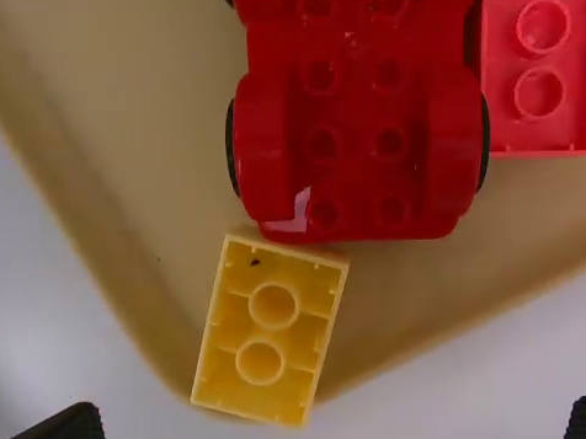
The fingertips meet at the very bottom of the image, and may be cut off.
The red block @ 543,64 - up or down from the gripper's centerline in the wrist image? up
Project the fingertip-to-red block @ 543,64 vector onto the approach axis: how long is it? 5.4 centimeters
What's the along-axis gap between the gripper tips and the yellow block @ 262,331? 3.8 centimeters
